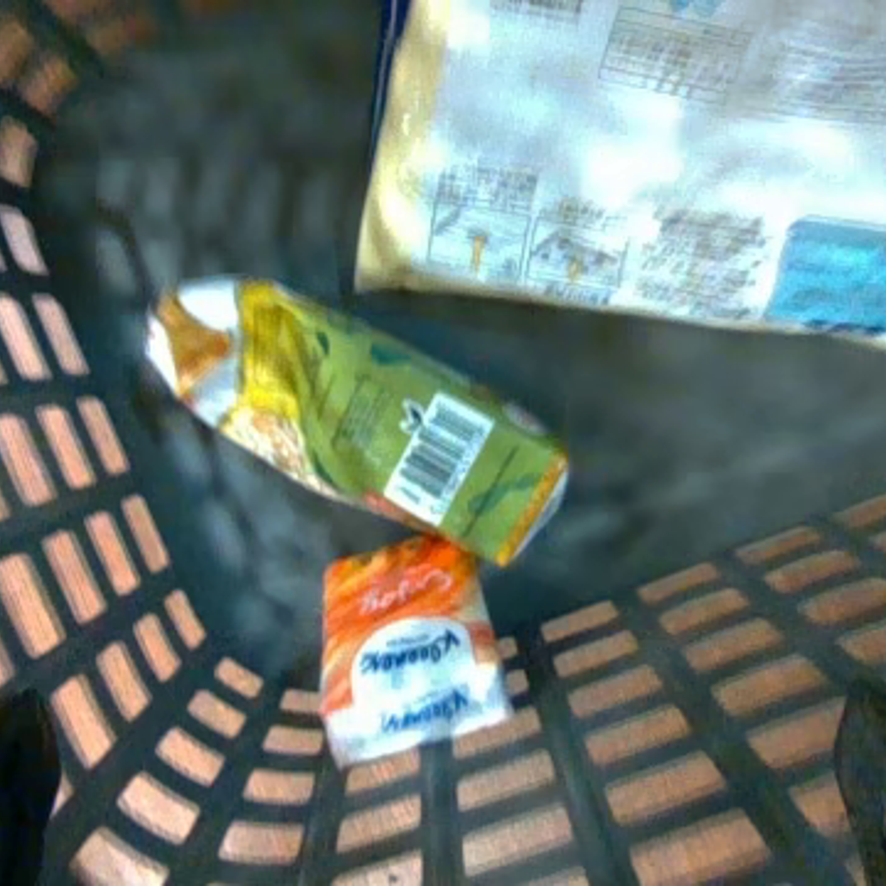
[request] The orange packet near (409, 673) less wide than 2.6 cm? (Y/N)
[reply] N
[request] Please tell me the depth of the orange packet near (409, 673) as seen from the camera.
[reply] I'd say 23.0 cm.
